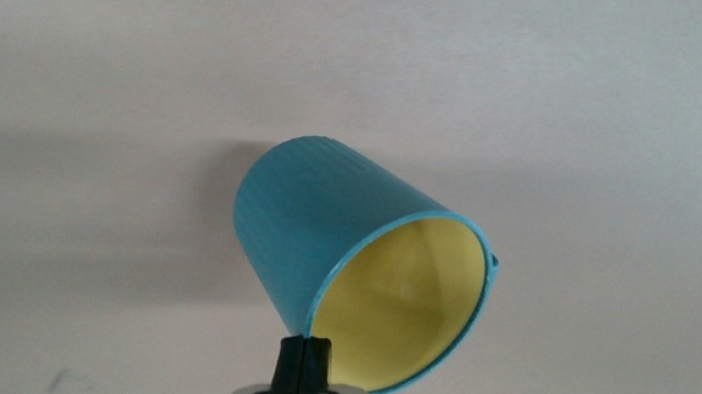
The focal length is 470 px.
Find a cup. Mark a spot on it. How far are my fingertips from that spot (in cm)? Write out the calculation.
Where the fingertips would meet: at (305, 363), depth ≈ 16.4 cm
Cup: at (364, 265), depth ≈ 23.5 cm
Ahead = object depth − fingertip depth = 23.5 − 16.4 = 7.1 cm
Right of the fingertips ≈ 2.5 cm
Down from the fingertips ≈ -2.3 cm
Distance = √(ahead² + right² + down²) = √(7.1² + 2.5² + (-2.3)²) = 7.9 cm
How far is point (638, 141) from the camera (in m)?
0.349
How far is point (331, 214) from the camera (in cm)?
16.8
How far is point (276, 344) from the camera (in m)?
0.329
